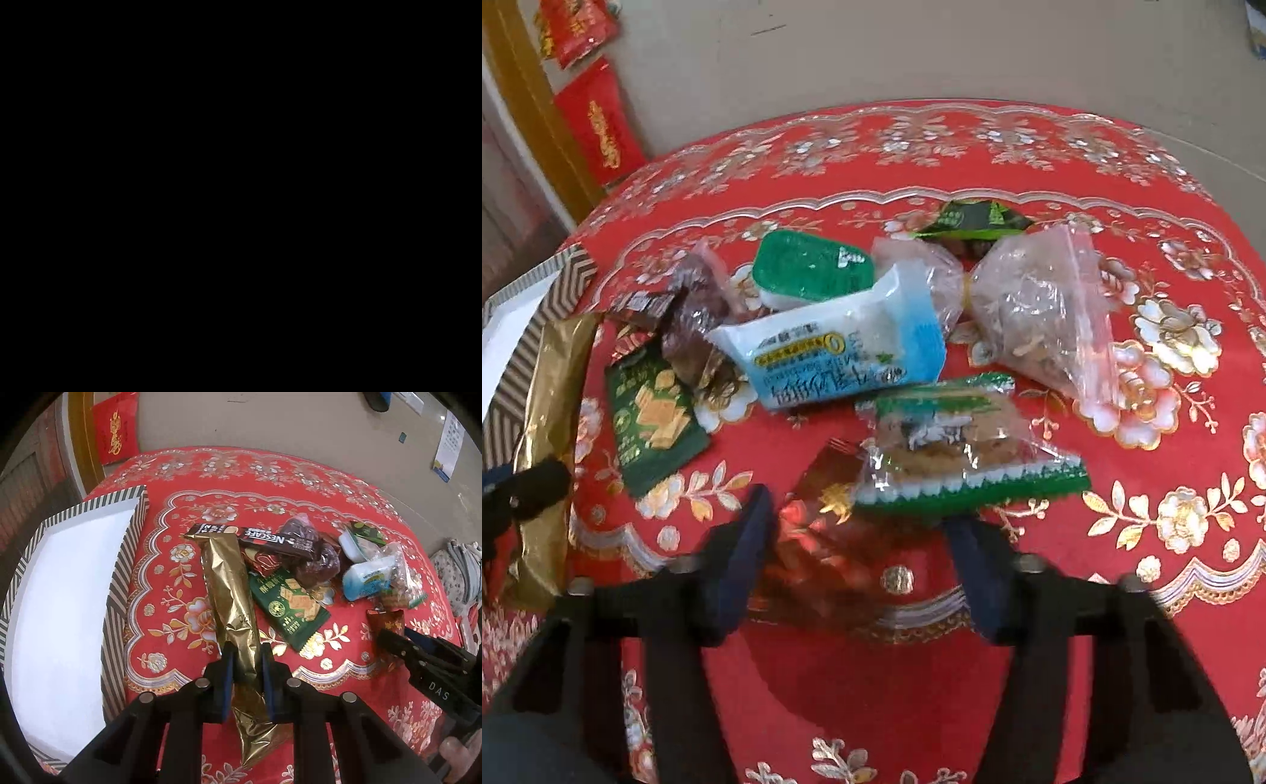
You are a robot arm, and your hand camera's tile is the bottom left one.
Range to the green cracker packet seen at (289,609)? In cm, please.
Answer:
approximately 15.9 cm
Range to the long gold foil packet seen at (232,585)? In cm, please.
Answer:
approximately 11.6 cm
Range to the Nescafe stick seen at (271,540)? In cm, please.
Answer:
approximately 16.6 cm
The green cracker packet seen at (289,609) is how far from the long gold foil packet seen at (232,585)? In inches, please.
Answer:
approximately 2.6 in
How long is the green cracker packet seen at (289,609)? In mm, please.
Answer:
approximately 77 mm
